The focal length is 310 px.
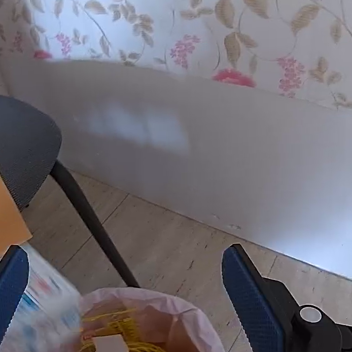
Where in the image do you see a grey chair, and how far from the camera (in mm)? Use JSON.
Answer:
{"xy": [14, 139], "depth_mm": 336}

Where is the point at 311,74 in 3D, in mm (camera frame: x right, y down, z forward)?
(215, -153, 435)

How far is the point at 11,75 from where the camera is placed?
32.86 inches

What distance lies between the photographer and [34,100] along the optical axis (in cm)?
85.7

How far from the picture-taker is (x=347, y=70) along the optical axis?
0.398m

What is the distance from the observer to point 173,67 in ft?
1.828

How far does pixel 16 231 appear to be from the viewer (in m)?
0.281

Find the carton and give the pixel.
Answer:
(44, 311)

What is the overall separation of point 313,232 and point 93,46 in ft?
2.052

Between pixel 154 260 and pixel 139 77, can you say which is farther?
pixel 154 260

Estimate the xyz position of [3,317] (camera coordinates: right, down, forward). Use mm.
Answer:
(-52, 45, 79)

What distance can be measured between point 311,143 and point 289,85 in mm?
111

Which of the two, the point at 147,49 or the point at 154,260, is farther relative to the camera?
the point at 154,260

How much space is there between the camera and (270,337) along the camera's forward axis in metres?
0.076

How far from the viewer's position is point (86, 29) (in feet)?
1.929

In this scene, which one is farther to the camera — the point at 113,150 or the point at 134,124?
the point at 113,150

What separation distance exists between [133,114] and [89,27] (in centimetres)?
22.0

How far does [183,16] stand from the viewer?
0.476 meters

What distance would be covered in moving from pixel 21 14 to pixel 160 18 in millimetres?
407
